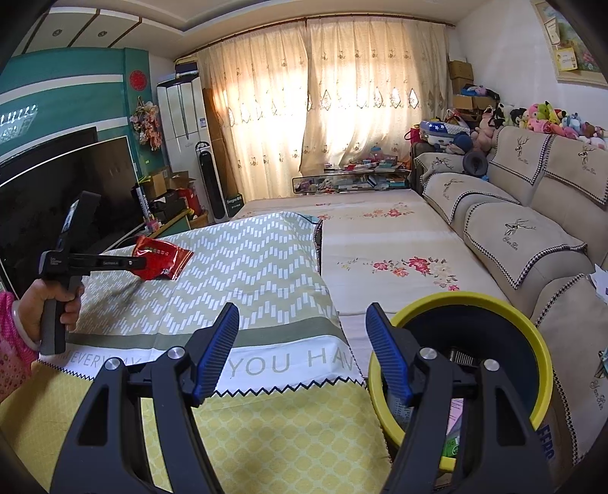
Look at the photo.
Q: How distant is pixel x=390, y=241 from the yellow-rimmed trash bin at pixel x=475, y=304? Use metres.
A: Looks like 1.16 m.
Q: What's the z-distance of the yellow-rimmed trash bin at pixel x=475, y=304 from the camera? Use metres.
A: It's roughly 0.24 m from the lens.
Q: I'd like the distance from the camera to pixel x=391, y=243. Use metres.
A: I'd say 1.32 m.
